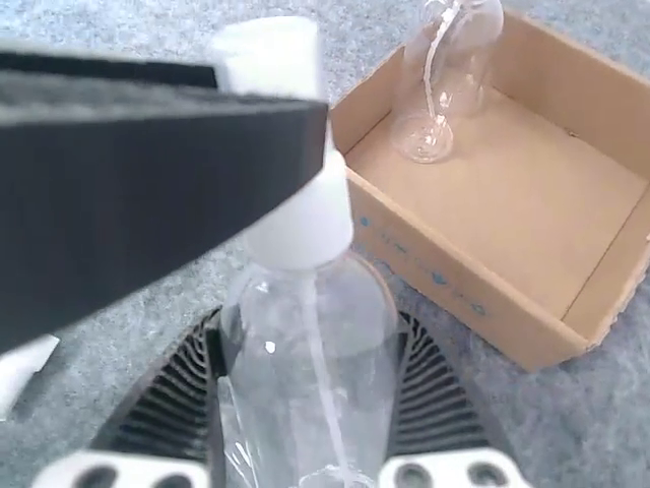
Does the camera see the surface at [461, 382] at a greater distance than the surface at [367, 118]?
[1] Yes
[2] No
[2]
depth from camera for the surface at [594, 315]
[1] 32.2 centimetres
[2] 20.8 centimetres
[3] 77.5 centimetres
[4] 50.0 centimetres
[2]
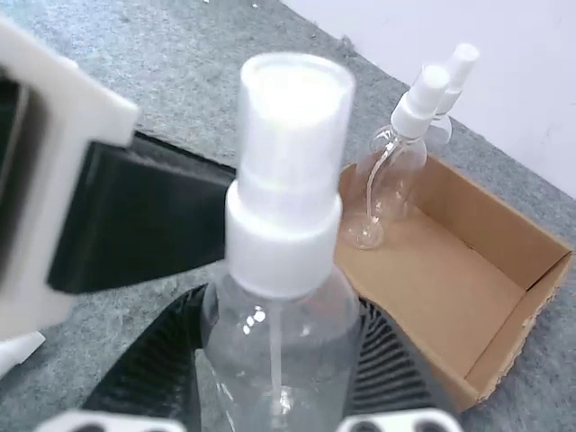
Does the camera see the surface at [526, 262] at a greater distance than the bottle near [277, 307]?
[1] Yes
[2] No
[1]
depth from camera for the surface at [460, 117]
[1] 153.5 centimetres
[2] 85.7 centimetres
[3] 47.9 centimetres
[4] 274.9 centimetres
[3]
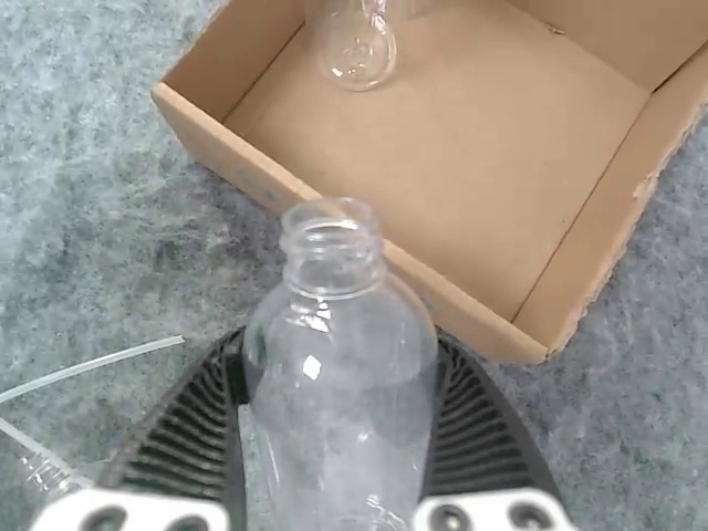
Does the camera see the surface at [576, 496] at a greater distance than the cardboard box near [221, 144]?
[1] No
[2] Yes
[2]
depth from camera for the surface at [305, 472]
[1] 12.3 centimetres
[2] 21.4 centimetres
[1]
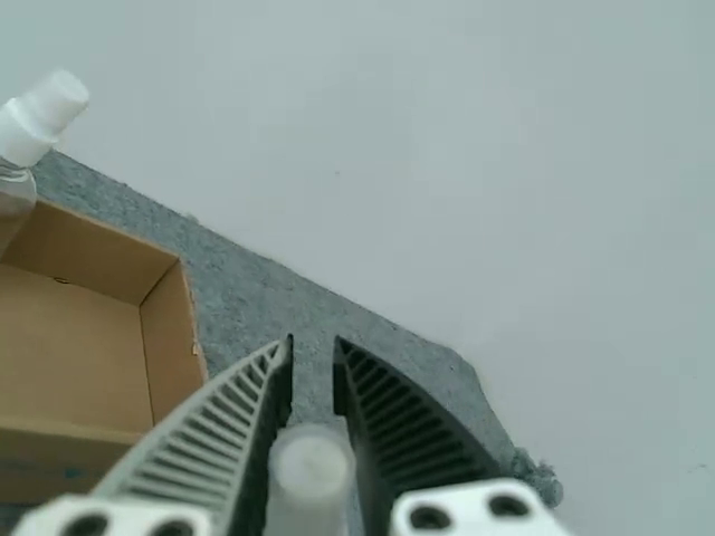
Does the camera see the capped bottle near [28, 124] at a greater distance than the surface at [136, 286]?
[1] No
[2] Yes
[1]
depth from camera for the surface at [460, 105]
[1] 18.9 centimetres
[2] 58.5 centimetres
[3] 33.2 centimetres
[2]
